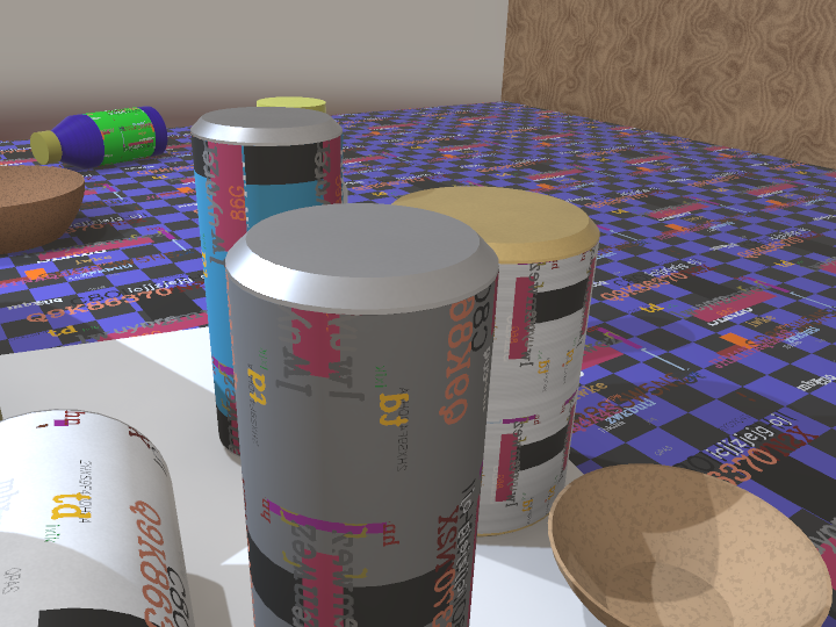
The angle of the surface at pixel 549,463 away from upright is 0°.
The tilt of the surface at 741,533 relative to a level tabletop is 52°.
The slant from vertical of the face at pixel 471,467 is 0°.
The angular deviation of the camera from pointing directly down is 66°.
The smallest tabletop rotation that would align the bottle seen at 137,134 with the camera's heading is 34°.
